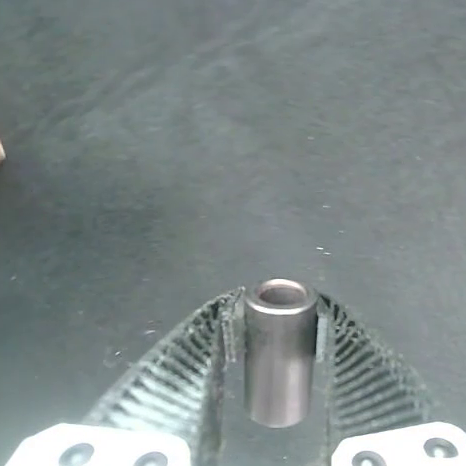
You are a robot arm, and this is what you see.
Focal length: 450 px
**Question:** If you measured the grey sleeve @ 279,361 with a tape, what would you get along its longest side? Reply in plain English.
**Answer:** About 4.2 centimeters, I think.

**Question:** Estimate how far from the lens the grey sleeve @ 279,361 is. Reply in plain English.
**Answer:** 12.0 centimeters, roughly.

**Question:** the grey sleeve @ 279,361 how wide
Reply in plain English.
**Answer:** Roughly 1.9 centimeters.

